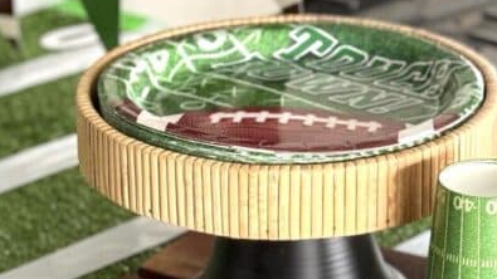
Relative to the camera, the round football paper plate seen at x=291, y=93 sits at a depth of 150cm.
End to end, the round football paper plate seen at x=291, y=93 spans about 22cm.
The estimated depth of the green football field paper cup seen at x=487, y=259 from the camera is 133cm.
